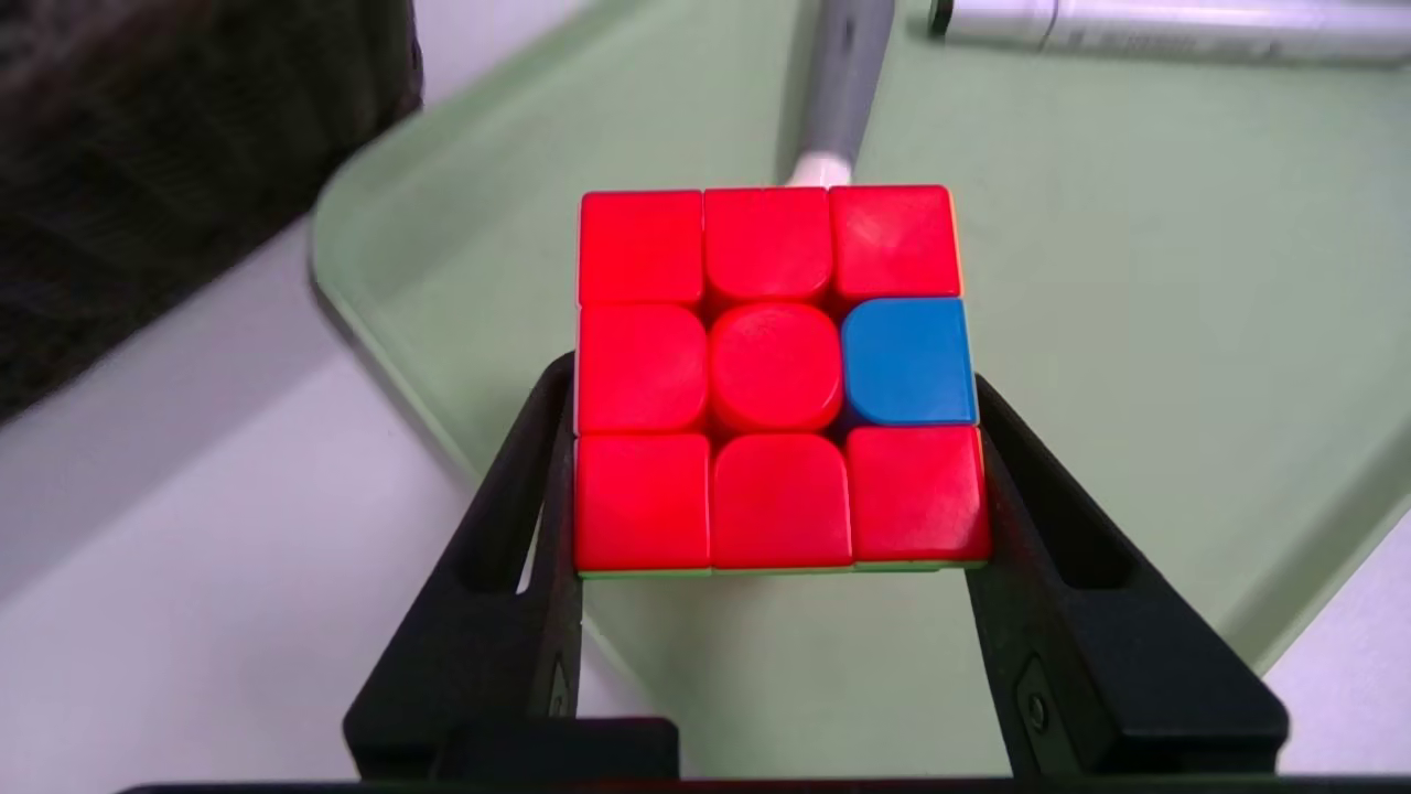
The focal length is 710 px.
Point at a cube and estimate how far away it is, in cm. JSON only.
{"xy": [771, 376], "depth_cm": 10.7}
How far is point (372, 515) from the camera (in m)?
0.197
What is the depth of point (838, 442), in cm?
11.3
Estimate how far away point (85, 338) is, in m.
0.201
